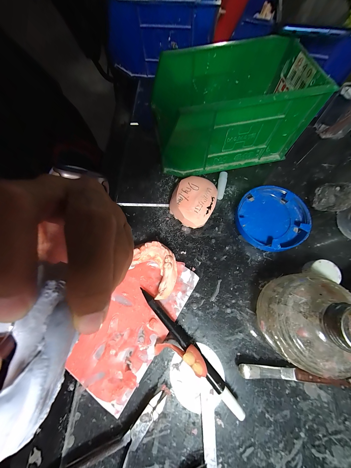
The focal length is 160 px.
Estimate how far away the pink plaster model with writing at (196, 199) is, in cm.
19.8
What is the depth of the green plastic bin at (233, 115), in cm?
20.3
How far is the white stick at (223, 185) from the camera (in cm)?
21.3
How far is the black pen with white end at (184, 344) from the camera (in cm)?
15.6
